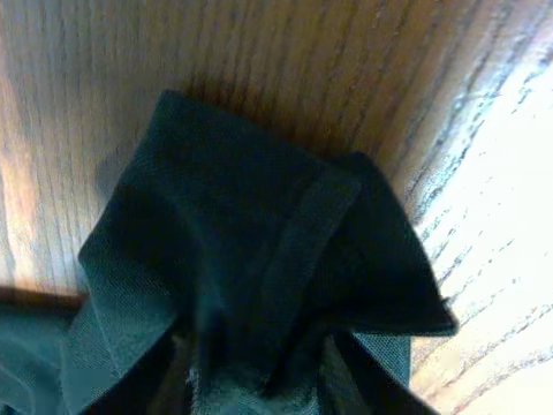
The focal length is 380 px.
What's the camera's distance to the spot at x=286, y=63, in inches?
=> 3.4 inches, roughly.
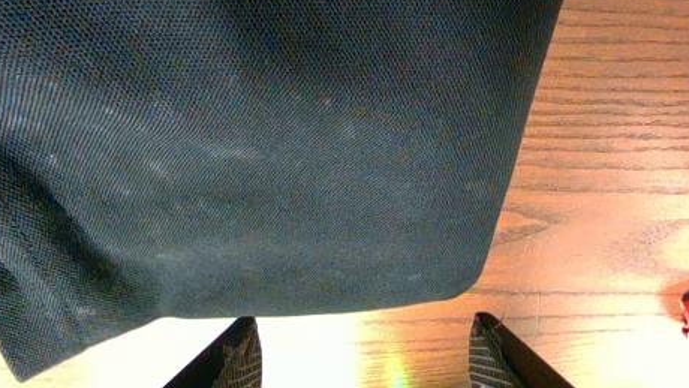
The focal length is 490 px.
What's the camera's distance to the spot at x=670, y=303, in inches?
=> 10.4 inches, roughly.
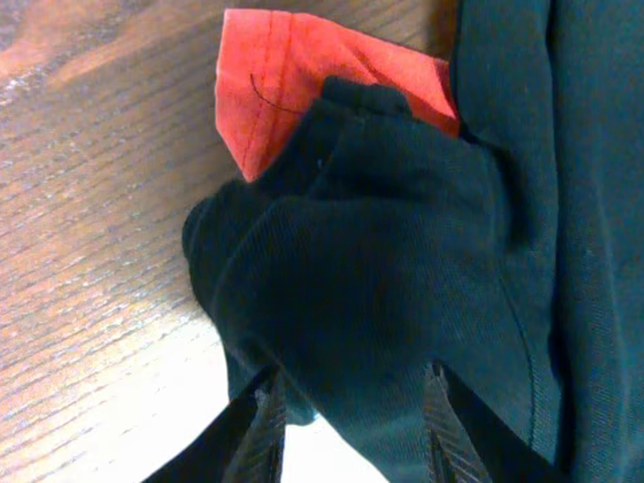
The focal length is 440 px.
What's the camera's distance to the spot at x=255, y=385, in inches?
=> 3.2 inches, roughly.
